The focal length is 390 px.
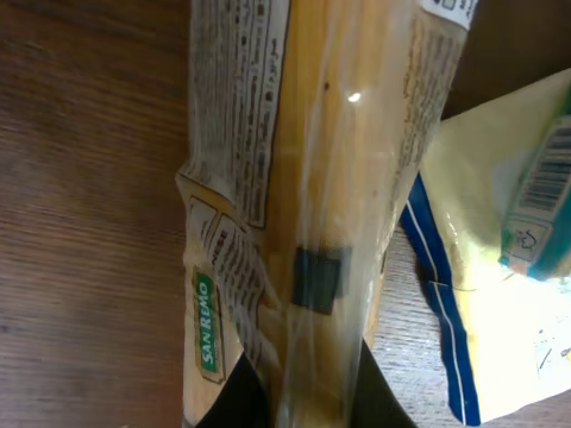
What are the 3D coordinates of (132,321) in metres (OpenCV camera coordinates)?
(-0.052, 0.037, 0.136)

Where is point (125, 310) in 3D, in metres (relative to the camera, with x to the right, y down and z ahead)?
(-0.054, 0.033, 0.134)

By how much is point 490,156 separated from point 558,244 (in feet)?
0.135

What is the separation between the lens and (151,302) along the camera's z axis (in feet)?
0.443

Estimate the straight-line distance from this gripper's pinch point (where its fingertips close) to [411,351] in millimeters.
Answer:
83

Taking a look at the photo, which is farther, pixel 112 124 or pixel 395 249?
pixel 395 249

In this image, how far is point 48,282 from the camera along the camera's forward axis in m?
0.128

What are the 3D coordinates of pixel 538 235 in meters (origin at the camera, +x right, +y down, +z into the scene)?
(0.076, 0.007, 0.111)

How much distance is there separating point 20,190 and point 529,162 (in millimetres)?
164

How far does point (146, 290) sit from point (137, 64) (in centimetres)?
7.2

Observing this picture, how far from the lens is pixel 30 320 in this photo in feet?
0.428

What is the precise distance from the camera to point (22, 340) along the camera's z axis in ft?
0.433

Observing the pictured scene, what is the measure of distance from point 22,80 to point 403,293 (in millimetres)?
143

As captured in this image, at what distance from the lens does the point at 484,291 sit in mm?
138

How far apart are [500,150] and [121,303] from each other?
0.141 metres

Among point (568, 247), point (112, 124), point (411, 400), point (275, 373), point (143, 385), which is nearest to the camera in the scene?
point (275, 373)

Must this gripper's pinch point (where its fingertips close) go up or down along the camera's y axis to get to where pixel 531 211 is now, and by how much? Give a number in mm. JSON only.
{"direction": "up", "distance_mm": 35}

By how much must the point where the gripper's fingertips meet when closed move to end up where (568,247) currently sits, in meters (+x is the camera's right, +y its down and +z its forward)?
(0.070, -0.025, 0.002)

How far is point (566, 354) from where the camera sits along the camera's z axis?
0.501 ft

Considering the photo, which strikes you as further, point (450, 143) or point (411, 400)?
point (411, 400)

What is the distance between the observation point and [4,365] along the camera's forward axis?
0.438ft

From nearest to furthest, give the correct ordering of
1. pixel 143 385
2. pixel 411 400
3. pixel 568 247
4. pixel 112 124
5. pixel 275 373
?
pixel 275 373 < pixel 568 247 < pixel 112 124 < pixel 143 385 < pixel 411 400

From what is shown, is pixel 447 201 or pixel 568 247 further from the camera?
pixel 447 201

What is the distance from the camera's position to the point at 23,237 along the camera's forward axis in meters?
0.123

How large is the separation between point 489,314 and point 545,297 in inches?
0.90

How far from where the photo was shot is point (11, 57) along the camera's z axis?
0.358 ft

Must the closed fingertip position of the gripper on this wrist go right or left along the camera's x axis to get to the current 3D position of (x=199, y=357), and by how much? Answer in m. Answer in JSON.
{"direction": "left", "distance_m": 0.034}
